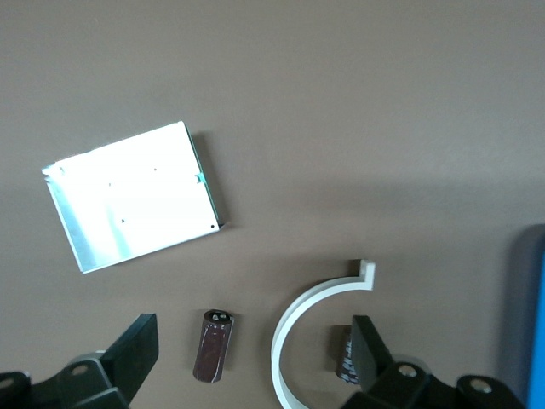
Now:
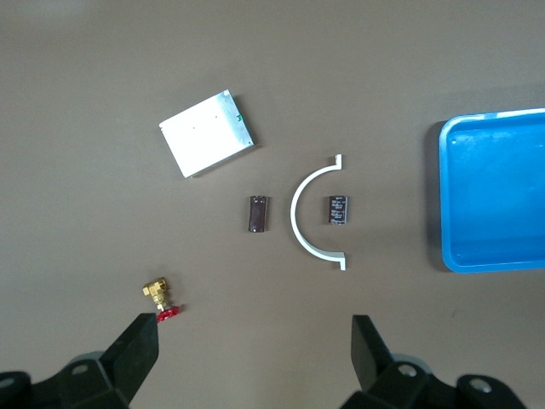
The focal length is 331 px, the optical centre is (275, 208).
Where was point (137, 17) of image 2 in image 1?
out of view
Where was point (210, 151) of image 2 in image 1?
[136, 232]
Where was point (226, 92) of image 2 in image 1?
[181, 126]
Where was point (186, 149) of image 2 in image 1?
[89, 222]
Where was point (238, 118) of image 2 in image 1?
[198, 177]
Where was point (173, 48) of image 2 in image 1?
[96, 32]
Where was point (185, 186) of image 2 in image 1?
[89, 277]
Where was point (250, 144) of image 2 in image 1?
[213, 229]
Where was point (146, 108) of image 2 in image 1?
[32, 131]
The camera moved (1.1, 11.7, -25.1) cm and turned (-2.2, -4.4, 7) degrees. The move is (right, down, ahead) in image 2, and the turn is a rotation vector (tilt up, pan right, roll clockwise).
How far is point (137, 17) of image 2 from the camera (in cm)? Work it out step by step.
Match in image 1: out of view, so can't triangulate
Depth by eye: about 56.3 cm
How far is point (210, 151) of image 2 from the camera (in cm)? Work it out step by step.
Match in image 1: (136, 232)
Lens distortion: small
With the camera's turn undone = (136, 232) rotated by (2.2, 4.4, -7) degrees = (168, 233)
Disparity in y = 233 - 151 = 82 px
Pixels from centre = 233 - 208 = 25 px
Depth = (focal length * move down - pixels from centre * move ahead) / disparity = (331 * 11.7 - 25 * (-25.1)) / 82 = (3872.7 - (-627.5)) / 82 = 4500.2 / 82 = 54.9 cm
